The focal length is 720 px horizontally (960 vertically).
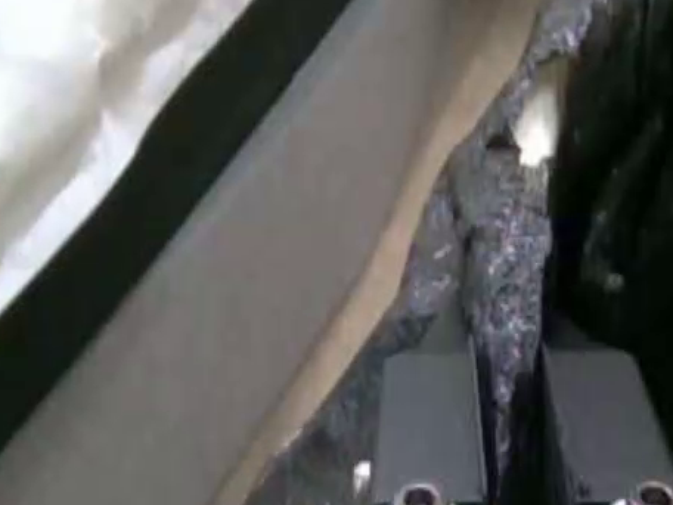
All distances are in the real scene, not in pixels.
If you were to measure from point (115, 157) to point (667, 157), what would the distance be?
1.282ft

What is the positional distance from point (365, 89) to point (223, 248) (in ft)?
0.992

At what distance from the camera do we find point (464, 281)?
0.416 ft

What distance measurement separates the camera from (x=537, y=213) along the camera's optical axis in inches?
4.74

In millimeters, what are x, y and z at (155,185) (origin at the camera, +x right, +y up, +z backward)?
(-140, 39, -601)

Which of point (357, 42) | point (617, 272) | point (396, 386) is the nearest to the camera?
point (396, 386)

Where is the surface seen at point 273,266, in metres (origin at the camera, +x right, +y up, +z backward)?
(-0.060, -0.011, -0.736)

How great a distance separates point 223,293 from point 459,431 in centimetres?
59.0

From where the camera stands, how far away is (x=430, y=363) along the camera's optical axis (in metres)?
0.114

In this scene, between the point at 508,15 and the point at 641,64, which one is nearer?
the point at 641,64

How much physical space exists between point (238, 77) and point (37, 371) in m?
0.282

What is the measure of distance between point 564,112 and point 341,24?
77.8 centimetres

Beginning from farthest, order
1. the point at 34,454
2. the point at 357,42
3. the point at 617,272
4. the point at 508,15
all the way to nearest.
the point at 508,15, the point at 357,42, the point at 34,454, the point at 617,272

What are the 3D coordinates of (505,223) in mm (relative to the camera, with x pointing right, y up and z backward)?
(29, 4, -121)

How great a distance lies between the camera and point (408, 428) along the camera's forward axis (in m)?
0.102

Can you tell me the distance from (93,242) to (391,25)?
21.64 inches

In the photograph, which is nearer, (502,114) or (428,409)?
(428,409)

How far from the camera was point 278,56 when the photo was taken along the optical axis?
2.495ft

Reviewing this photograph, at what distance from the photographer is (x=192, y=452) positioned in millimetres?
649

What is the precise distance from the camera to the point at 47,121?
437 millimetres

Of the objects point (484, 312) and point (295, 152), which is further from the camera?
point (295, 152)

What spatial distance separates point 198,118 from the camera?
646mm

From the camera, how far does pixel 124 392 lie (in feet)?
1.927
